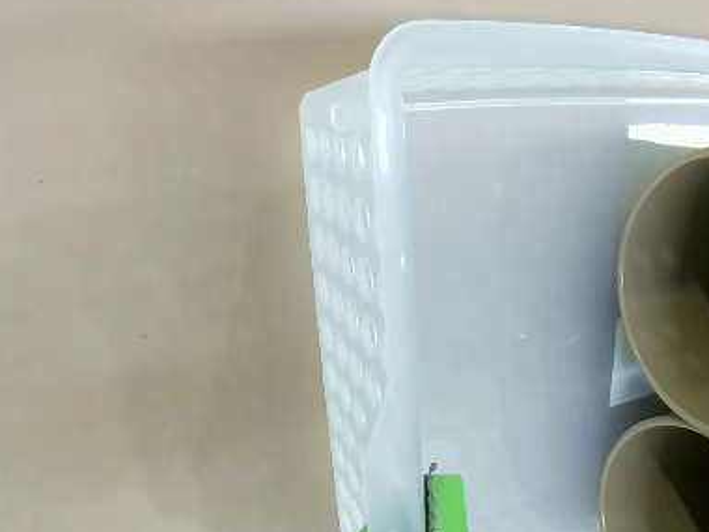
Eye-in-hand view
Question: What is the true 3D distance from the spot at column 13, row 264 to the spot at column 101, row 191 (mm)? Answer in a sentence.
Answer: The actual distance between the spot at column 13, row 264 and the spot at column 101, row 191 is close to 33 mm.

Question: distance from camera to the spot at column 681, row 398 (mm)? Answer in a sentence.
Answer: In camera coordinates, the spot at column 681, row 398 has a depth of 195 mm.

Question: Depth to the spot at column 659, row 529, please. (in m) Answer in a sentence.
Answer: In this image, the depth of the spot at column 659, row 529 is roughly 0.220 m.

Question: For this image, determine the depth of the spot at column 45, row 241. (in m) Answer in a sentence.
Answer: The spot at column 45, row 241 sits 0.177 m from the camera.

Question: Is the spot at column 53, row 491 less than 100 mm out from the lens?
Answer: No.

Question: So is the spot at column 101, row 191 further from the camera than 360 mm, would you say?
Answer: No.

